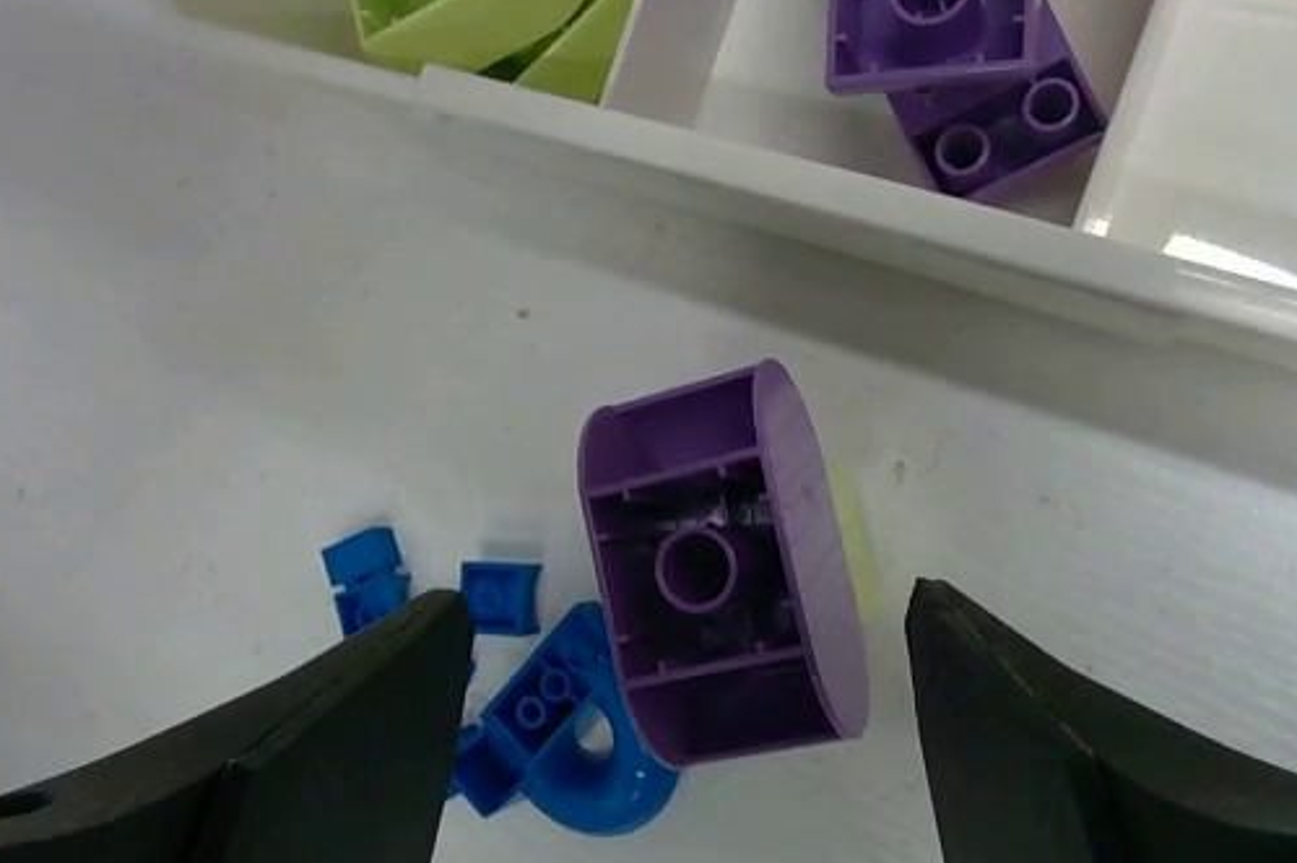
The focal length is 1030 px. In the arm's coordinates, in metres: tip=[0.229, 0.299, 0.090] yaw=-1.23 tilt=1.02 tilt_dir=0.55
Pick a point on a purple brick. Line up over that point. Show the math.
Purple brick: at (736, 643)
Spot straight below the gripper: (703, 607)
Gap right in the picture ≈ 0.004 m
Gap up in the picture ≈ -0.006 m
Picture right, in the arm's axes = (cos(yaw), sin(yaw)) = (cos(-1.23), sin(-1.23)) = (0.334, -0.942)
Picture up, in the arm's axes = (-sin(yaw), cos(yaw)) = (0.942, 0.334)
Move = gap right × picture right + gap up × picture up = 0.004 × (0.334, -0.942) + (-0.006) × (0.942, 0.334) = (-0.004, -0.006) m
Target = tip + move = (0.229, 0.299) + (-0.004, -0.006) = (0.225, 0.293) m
Length of the move = √((-0.004)² + (-0.006)²) = 0.007 m
Lined up already (within 0.02 m)? 0.007 < 0.02, so yes
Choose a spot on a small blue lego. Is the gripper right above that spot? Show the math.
Small blue lego: at (500, 591)
Spot straight below the gripper: (703, 607)
Gap right in the picture ≈ -0.066 m
Gap up in the picture ≈ 0.003 m
Picture right, in the arm's axes = (cos(yaw), sin(yaw)) = (cos(-1.23), sin(-1.23)) = (0.334, -0.942)
Picture up, in the arm's axes = (-sin(yaw), cos(yaw)) = (0.942, 0.334)
Move = gap right × picture right + gap up × picture up = -0.066 × (0.334, -0.942) + 0.003 × (0.942, 0.334) = (-0.019, 0.063) m
Target = tip + move = (0.229, 0.299) + (-0.019, 0.063) = (0.210, 0.362) m
Length of the move = √((-0.019)² + 0.063²) = 0.066 m
Lined up (within 0.02 m)? 0.066 ≥ 0.02, so no
